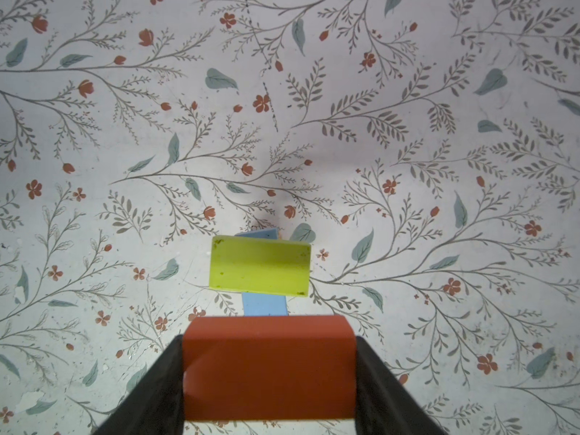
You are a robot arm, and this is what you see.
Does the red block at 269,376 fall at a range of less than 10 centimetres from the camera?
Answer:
yes
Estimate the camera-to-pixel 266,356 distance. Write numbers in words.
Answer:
eight centimetres
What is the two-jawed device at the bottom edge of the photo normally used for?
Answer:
It is used for gripping objects so they can be picked up and moved.
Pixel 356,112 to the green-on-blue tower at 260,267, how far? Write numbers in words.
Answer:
seventeen centimetres
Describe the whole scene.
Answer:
A dark gripper at the bottom of the view holds a red-orange block between its jaws. Just beyond it, a yellow-green block lies across a blue one on a pale surface decorated with vines, leaves and small flowers. The rest of the surface is clear of objects.
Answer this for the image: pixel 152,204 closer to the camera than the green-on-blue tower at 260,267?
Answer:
no
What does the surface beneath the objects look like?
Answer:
It is a pale, whitish surface printed with a pattern of leafy vines and small reddish flowers.
